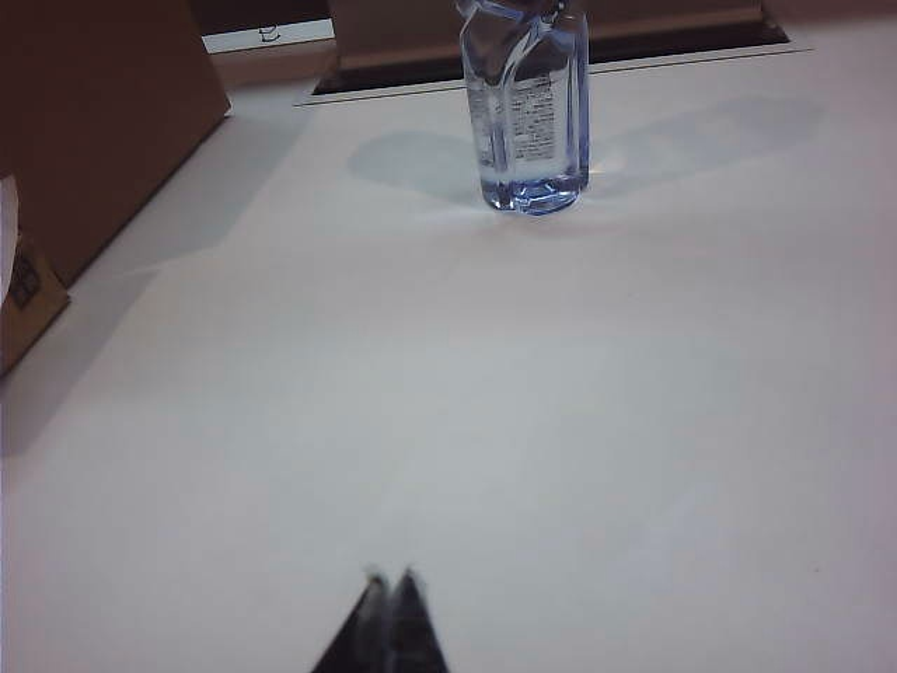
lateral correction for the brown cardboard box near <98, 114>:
Left.
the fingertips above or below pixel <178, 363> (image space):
Below.
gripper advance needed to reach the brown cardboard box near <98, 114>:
33.9 cm.
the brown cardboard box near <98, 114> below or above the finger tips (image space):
Above.
